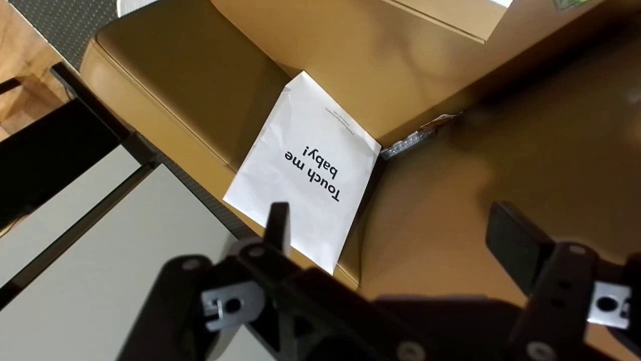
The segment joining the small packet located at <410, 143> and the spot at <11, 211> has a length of 1.5 m.
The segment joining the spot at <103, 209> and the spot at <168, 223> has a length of 0.3 m.
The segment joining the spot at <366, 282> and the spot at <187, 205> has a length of 1.4 m.
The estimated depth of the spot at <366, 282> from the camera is 0.6 m.
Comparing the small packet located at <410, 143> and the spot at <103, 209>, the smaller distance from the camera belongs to the small packet located at <410, 143>.
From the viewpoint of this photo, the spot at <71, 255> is 1.4 m away.
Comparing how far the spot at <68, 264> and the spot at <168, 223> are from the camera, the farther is the spot at <168, 223>.
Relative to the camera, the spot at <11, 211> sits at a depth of 1.3 m.
